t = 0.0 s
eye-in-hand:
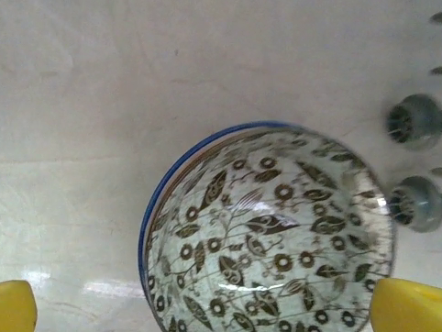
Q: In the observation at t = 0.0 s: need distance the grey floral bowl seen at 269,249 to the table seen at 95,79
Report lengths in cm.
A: approximately 13.9 cm
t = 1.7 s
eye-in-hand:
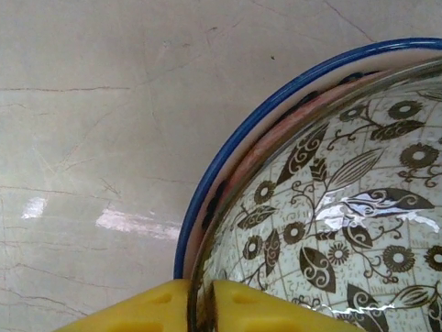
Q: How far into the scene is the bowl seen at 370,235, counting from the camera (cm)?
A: approximately 13.5 cm
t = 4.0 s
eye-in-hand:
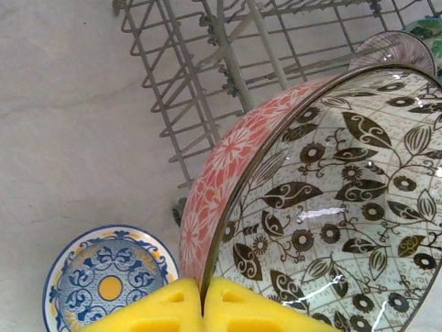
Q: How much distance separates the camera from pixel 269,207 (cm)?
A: approximately 15.6 cm
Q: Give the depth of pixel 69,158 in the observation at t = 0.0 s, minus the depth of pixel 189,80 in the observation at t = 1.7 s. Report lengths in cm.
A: 6.9 cm
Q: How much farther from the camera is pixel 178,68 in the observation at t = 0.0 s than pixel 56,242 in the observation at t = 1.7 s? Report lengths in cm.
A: 7.3 cm
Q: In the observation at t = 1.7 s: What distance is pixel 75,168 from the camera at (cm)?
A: approximately 13.2 cm
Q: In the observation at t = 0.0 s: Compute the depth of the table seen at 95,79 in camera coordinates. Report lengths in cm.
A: approximately 20.1 cm
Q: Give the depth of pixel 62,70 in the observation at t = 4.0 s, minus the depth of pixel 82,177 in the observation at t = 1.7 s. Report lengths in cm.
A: 25.6 cm
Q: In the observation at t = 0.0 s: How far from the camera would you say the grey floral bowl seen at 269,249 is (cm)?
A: approximately 21.0 cm
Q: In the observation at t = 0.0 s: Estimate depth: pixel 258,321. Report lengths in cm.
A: approximately 19.2 cm
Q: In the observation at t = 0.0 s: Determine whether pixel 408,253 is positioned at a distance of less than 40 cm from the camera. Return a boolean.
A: true
